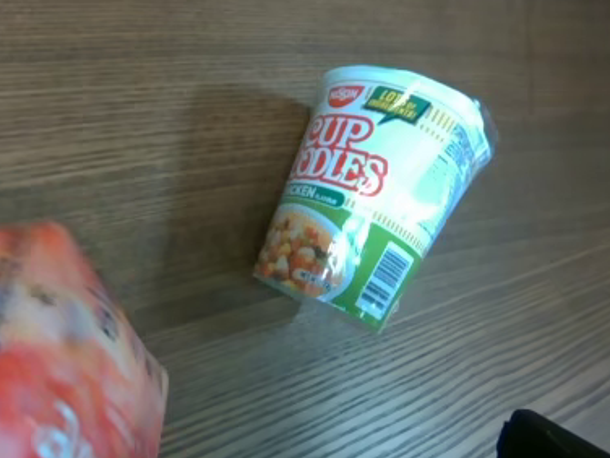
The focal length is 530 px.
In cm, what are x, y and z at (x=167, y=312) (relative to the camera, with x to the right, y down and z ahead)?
(-6.8, 4.1, 25.3)

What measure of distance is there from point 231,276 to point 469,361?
21.1 cm

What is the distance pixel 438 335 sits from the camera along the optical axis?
14.81 inches

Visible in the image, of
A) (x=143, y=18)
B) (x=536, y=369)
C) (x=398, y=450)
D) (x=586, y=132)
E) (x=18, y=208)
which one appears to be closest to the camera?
(x=18, y=208)

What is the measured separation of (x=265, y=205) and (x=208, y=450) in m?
0.133

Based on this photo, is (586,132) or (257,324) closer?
(257,324)

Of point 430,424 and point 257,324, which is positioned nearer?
point 257,324

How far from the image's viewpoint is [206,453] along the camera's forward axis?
0.265m

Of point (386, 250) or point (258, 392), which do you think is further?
point (258, 392)

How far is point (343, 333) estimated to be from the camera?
1.056 ft

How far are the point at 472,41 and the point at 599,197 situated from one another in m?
0.211

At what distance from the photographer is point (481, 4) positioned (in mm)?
406

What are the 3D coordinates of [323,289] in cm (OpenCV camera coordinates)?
(0.7, 2.7, 23.3)

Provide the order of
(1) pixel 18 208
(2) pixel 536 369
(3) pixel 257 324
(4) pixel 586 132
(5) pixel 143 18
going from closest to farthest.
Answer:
(1) pixel 18 208 → (5) pixel 143 18 → (3) pixel 257 324 → (2) pixel 536 369 → (4) pixel 586 132

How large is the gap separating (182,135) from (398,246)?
117 millimetres

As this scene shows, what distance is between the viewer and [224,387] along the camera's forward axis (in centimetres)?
27.1

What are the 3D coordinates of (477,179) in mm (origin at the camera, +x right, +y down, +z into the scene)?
(124, -35, 402)

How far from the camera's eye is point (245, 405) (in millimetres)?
280

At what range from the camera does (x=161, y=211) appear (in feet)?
0.827

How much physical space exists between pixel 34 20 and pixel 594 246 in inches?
19.01

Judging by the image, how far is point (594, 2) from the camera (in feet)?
1.653

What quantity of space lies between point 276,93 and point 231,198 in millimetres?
66

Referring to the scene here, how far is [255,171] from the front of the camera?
286mm
